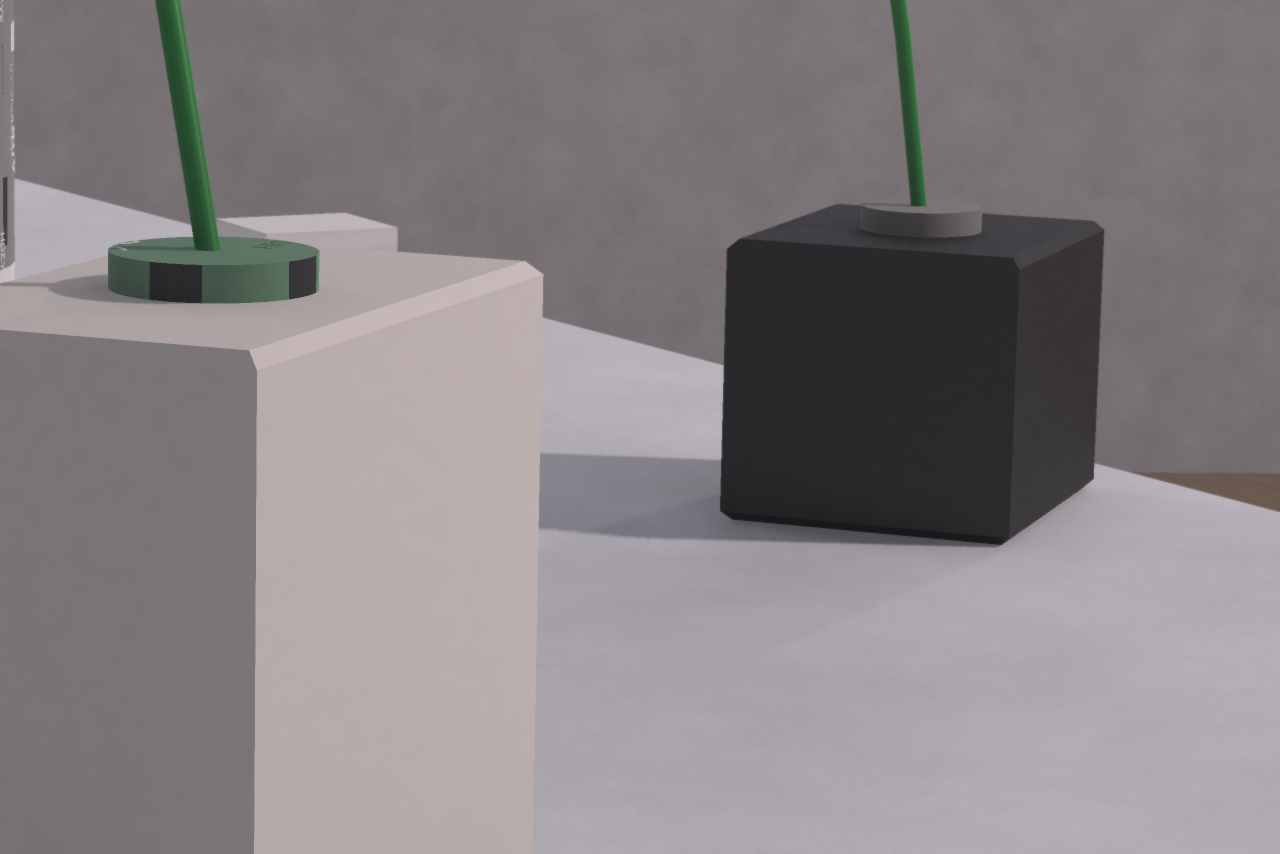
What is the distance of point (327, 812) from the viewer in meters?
0.517

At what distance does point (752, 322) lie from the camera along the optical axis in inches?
32.85

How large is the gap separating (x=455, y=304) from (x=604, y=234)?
3952mm

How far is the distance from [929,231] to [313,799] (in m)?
0.356

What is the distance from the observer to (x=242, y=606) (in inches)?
19.39

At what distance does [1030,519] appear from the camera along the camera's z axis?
83.8cm

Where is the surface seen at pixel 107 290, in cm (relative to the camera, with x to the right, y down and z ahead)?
(-7.0, -1.8, 53.5)

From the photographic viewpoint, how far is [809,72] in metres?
4.479

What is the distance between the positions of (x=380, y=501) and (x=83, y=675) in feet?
0.155

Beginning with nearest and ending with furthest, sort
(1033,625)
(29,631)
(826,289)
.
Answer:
(29,631), (1033,625), (826,289)

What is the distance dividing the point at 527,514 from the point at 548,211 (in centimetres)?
391.5

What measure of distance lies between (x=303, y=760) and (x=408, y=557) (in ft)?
0.124

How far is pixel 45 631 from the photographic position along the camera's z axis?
503 millimetres

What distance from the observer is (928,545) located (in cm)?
82.4

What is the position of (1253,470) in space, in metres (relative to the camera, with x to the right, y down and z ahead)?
(0.694, 0.049, 4.604)

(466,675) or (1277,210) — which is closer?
(466,675)

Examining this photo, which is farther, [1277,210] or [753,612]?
[1277,210]

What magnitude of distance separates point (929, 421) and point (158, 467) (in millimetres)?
351

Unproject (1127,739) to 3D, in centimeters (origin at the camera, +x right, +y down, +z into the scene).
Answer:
(8.0, 5.2, 67.2)

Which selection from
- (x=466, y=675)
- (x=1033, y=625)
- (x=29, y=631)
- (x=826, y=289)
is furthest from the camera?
(x=826, y=289)

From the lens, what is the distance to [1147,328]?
4.564m

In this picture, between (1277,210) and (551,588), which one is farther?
(1277,210)

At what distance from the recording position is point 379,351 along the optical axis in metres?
0.521
